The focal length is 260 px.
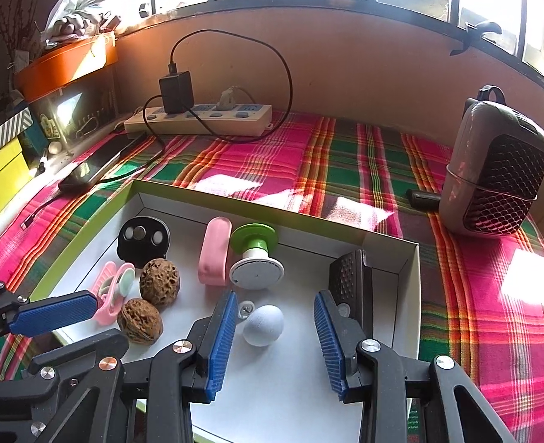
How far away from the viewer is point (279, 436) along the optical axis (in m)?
0.10

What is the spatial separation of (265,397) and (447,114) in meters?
0.46

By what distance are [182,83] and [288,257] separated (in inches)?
12.94

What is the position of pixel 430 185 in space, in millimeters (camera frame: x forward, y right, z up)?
(269, 196, 47)

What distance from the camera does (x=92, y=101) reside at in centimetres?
40.3

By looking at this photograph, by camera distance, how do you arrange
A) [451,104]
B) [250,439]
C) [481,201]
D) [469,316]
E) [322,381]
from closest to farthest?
[250,439], [322,381], [469,316], [481,201], [451,104]

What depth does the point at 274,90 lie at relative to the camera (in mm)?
409

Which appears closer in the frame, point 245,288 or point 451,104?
point 245,288

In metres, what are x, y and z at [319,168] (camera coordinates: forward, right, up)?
(0.285, 0.054, 0.061)

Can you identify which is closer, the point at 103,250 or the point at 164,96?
the point at 103,250

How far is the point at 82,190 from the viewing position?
10.23 inches

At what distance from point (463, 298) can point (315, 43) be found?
401 millimetres

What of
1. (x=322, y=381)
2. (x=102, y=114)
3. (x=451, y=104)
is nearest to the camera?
(x=322, y=381)

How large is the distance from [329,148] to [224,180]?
0.487ft

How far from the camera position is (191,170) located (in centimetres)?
27.6

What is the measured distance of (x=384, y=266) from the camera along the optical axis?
0.17 m

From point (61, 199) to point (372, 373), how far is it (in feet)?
1.24

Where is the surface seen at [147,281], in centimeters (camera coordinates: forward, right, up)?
(14.1, -7.7, -3.6)

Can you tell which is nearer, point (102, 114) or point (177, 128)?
point (177, 128)

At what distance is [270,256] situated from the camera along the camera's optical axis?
0.614 ft

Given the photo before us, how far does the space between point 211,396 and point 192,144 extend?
1.082 ft

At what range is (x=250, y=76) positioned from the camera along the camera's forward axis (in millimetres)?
402

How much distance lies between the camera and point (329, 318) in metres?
0.09
